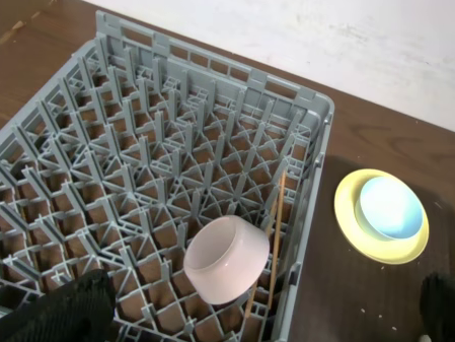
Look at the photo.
fingertips to the white cup:
31.0 cm
